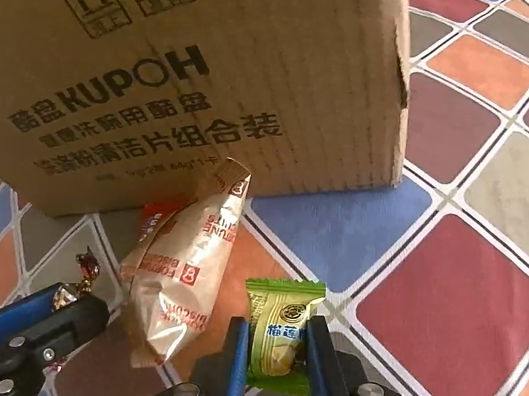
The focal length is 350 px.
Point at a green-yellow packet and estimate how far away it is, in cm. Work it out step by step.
Position in the image: (282, 306)
Edges: (272, 389), (286, 279)
Apparent size = sqrt((286 - 272)^2 + (389 - 279)^2) = 111 px
Actual size: about 3.9 cm
Depth = focal length * actual size / apparent size = 350 * 3.9 / 111 = 12.3 cm
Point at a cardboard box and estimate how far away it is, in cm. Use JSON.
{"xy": [216, 8], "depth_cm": 7.8}
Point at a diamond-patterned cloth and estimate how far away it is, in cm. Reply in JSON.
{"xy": [515, 281], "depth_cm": 12.1}
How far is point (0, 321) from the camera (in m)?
0.112
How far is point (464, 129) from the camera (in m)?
0.164
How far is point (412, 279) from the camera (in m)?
0.135
